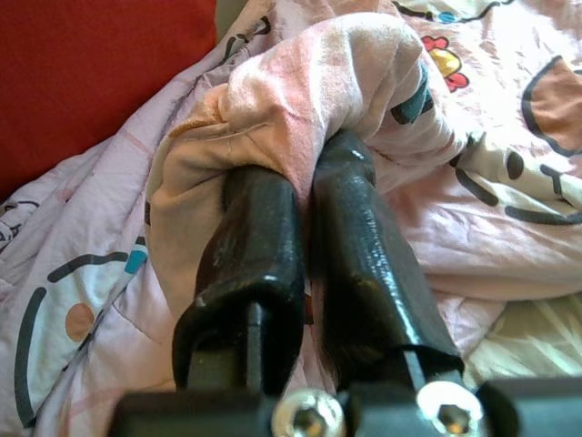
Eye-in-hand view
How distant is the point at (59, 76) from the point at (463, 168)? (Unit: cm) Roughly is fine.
~40 centimetres.
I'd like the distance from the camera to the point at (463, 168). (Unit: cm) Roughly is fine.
~33 centimetres.
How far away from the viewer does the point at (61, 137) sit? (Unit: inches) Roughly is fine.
~17 inches.
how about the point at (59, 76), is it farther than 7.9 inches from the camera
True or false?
True.
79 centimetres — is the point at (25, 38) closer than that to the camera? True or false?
True.
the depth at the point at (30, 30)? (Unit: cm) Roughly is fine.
~32 centimetres.
